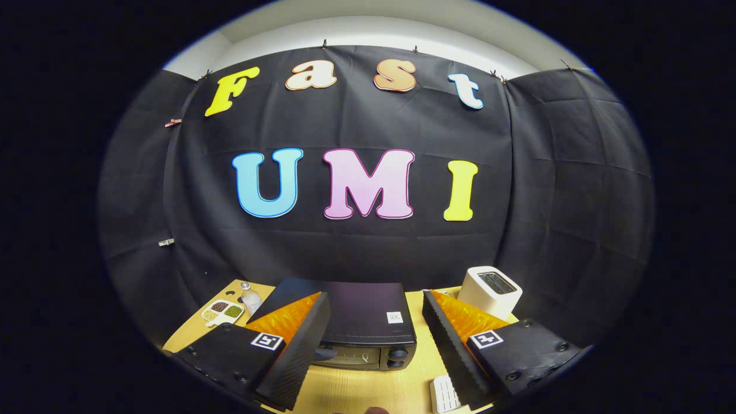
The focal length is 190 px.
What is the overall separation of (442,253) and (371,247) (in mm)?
338

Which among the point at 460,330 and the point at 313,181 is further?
the point at 313,181

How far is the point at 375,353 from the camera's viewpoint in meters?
0.254

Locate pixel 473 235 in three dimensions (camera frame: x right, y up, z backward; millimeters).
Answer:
(516, -158, -840)

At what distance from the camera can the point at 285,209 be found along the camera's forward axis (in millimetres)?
736

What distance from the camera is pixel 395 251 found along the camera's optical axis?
80.1cm

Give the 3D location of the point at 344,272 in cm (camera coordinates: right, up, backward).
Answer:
(-10.3, -32.3, -78.7)

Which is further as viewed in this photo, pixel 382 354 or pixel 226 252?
pixel 226 252

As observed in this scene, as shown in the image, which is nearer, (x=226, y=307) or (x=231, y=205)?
(x=226, y=307)

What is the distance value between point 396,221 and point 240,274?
0.794 meters

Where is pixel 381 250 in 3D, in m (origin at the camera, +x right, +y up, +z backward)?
(0.055, -0.210, -0.793)

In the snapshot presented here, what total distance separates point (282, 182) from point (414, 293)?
0.708 meters

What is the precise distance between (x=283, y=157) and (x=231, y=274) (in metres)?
0.686

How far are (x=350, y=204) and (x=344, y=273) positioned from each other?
1.125 ft

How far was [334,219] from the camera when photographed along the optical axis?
0.763 m

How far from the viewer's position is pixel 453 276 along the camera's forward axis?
847 mm

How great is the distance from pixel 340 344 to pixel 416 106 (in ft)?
3.215

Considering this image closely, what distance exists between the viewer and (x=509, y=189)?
33.51 inches

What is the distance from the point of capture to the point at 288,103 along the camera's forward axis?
2.226 feet

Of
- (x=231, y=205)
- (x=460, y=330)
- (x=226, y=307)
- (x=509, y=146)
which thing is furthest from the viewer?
(x=509, y=146)

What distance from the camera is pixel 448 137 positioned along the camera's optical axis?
0.785 m

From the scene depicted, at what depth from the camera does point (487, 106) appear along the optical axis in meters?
0.798

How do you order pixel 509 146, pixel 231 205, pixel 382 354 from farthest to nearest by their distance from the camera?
1. pixel 509 146
2. pixel 231 205
3. pixel 382 354
